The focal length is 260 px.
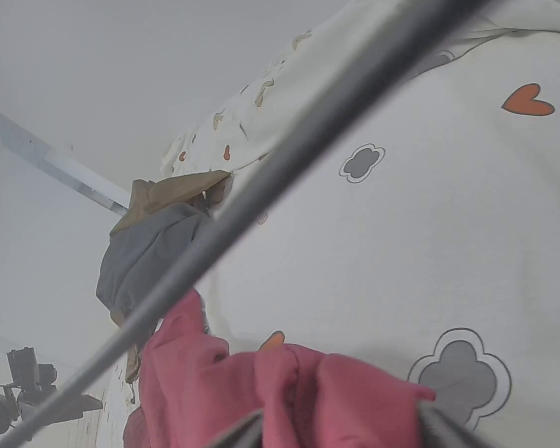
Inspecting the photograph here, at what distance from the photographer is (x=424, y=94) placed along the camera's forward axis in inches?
8.49

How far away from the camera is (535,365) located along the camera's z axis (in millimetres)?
55

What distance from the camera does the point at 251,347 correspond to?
20.9 cm

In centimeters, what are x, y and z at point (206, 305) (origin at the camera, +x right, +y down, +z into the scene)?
(-10.2, 10.5, 33.5)

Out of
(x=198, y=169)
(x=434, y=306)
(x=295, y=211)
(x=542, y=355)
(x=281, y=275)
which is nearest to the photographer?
(x=542, y=355)

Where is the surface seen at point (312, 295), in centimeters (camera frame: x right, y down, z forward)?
(2.3, 5.2, 18.2)

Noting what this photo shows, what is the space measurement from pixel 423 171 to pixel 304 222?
12.0 centimetres

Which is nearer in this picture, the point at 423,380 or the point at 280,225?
the point at 423,380

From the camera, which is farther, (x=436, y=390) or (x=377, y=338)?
(x=377, y=338)

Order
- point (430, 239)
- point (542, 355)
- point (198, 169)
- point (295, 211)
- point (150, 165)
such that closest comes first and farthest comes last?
point (542, 355) < point (430, 239) < point (295, 211) < point (198, 169) < point (150, 165)

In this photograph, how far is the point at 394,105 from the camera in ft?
0.806

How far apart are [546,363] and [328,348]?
119 mm

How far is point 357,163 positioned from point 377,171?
1.34 inches

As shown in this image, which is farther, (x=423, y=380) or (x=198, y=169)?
(x=198, y=169)

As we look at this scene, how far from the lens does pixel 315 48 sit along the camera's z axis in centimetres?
33.8

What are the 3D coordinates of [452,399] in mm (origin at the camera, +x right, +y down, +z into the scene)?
(69, 72, 74)

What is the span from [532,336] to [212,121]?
979mm

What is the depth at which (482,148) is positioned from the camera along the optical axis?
13.2 centimetres

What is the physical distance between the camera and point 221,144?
0.771m

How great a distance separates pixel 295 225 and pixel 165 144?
54.90 inches

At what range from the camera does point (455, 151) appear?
149 millimetres

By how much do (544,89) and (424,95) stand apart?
0.373 feet

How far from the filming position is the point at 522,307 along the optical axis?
0.233 feet
